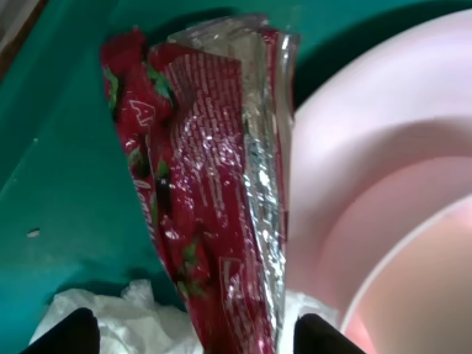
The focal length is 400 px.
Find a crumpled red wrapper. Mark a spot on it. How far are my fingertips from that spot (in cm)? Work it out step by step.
Where the fingertips would meet: at (194, 330), depth ≈ 9.5 cm
Crumpled red wrapper: at (210, 200), depth ≈ 11.8 cm
Ahead = object depth - fingertip depth = 11.8 - 9.5 = 2.3 cm
Right of the fingertips ≈ 0.4 cm
Down from the fingertips ≈ -3.0 cm
Distance = sqrt(ahead^2 + right^2 + down^2) = sqrt(2.3^2 + 0.4^2 + (-3.0)^2) = 3.8 cm
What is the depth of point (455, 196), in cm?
12.8
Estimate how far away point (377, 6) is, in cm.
14.8
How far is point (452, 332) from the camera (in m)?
0.121
